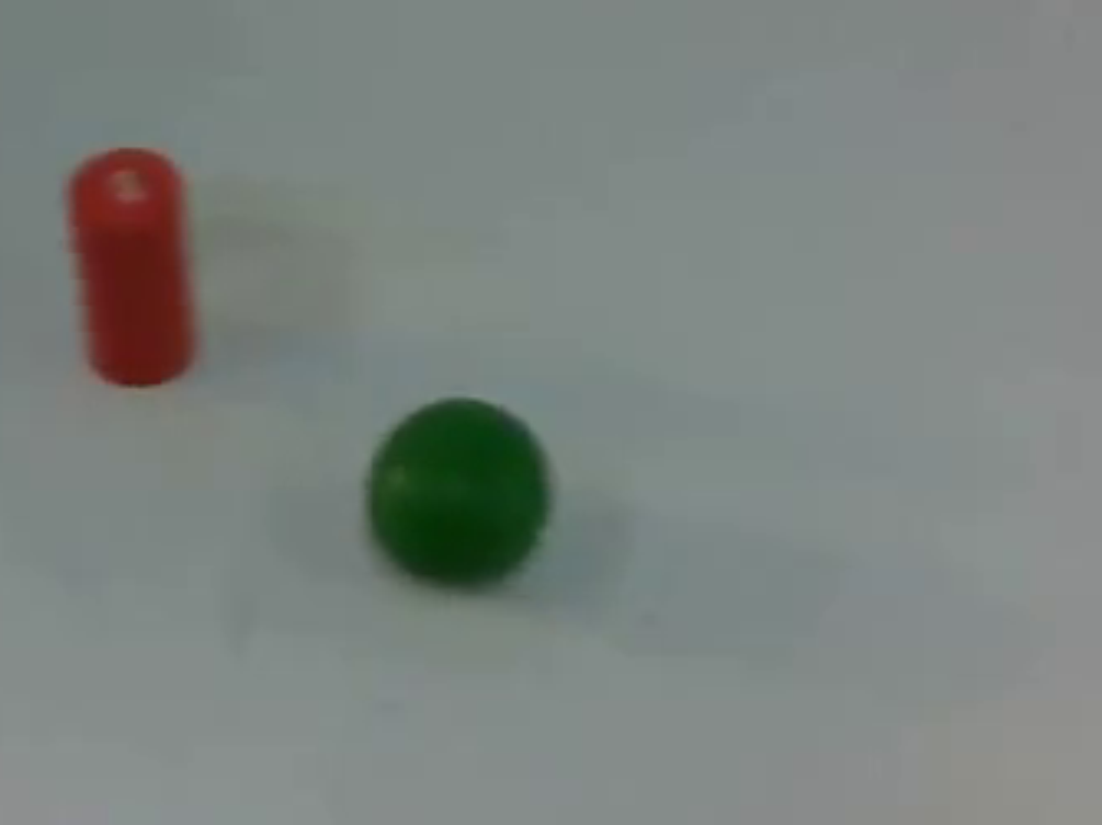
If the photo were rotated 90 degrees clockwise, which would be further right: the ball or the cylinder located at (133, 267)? the cylinder
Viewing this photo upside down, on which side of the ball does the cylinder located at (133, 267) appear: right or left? right
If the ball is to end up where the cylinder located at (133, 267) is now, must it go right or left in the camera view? left
